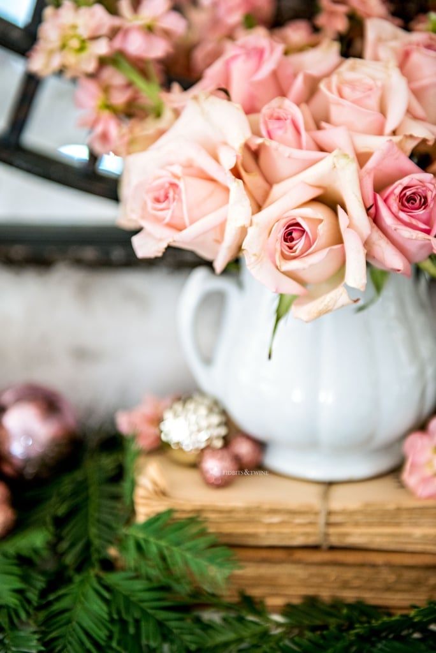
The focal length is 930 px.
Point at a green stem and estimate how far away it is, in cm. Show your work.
Position in the image: (139, 81)
Opposite edges: (114, 54), (162, 107)
Size in the image = √((162 - 114)² + (107 - 54)²) = 72 px
Real size ≈ 4.2 cm
Distance = focal length · real size / size in the image = 930 · 4.2 / 72 = 54.2 cm
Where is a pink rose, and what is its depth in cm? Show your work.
Position in the image: (190, 185)
Opposite edges: (159, 255), (217, 99)
Size in the image = √((217 - 159)² + (255 - 99)²) = 166 px
Real size ≈ 8.7 cm
Distance = focal length · real size / size in the image = 930 · 8.7 / 166 = 48.7 cm
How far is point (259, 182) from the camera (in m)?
0.485
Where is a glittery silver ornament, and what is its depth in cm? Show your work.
Position in the image: (194, 423)
Opposite edges: (160, 427), (226, 419)
Size in the image = √((226 - 160)² + (427 - 419)²) = 66 px
Real size ≈ 4.3 cm
Distance = focal length · real size / size in the image = 930 · 4.3 / 66 = 60.6 cm
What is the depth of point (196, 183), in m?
0.480
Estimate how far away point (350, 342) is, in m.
0.548
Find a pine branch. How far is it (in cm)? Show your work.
Position in the image: (178, 552)
Opposite edges: (124, 537), (234, 568)
Size in the image = √((234 - 124)² + (568 - 537)²) = 114 px
Real size ≈ 6.6 cm
Distance = focal length · real size / size in the image = 930 · 6.6 / 114 = 53.8 cm
